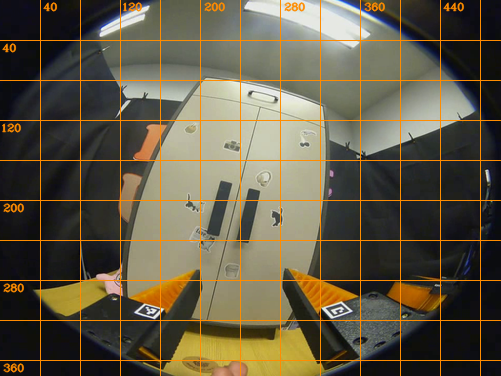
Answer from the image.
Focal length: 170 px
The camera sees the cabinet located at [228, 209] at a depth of 456 millimeters.
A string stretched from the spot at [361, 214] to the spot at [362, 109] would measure 1953 millimeters.
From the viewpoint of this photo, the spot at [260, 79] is 1933 millimeters away.
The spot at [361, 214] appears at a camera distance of 1159 millimeters.
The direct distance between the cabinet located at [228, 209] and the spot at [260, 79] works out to 2383 millimeters.
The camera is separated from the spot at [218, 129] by 512 millimeters.
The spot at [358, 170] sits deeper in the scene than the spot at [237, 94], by 726 millimeters.
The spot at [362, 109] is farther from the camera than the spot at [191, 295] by 1783 millimeters.
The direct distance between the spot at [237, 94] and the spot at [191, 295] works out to 706 millimeters.
